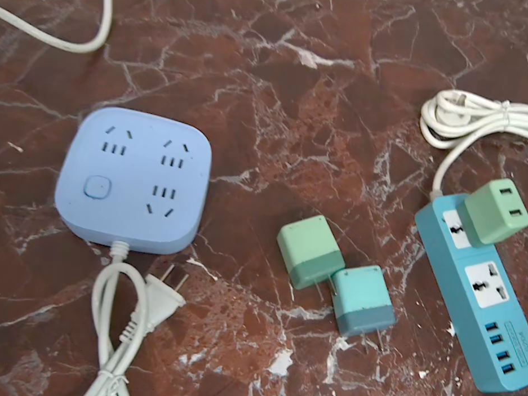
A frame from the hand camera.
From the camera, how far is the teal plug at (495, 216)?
30.9 centimetres

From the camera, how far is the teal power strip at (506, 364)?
30.4 centimetres

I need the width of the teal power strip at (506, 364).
5.7 centimetres

